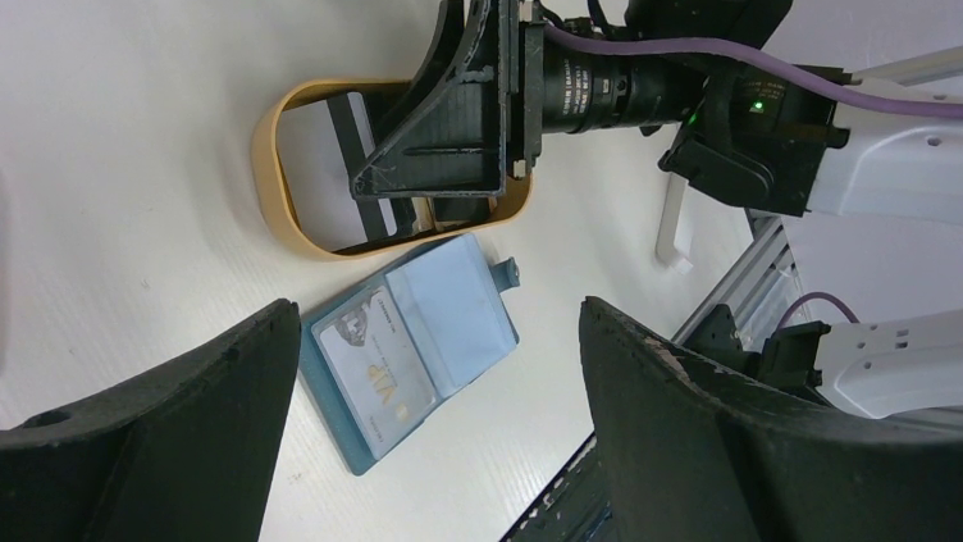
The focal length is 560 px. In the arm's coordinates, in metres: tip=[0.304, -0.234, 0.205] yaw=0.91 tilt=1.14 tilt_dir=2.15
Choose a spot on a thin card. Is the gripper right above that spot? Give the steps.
Thin card: pixel (365, 342)
Spot straight below the gripper: (234, 314)
Gap right in the picture ≈ 0.078 m
Gap up in the picture ≈ -0.018 m
Picture right, in the arm's axes = (cos(yaw), sin(yaw)) = (cos(0.91), sin(0.91)) = (0.614, 0.790)
Picture up, in the arm's axes = (-sin(yaw), cos(yaw)) = (-0.790, 0.614)
Move = gap right × picture right + gap up × picture up = 0.078 × (0.614, 0.790) + (-0.018) × (-0.790, 0.614) = (0.062, 0.051) m
New position = tip + move = (0.304, -0.234) + (0.062, 0.051) = (0.366, -0.183) m
Length of the move = √(0.062² + 0.051²) = 0.080 m
Lined up (within 0.02 m)? 0.080 ≥ 0.02, so no
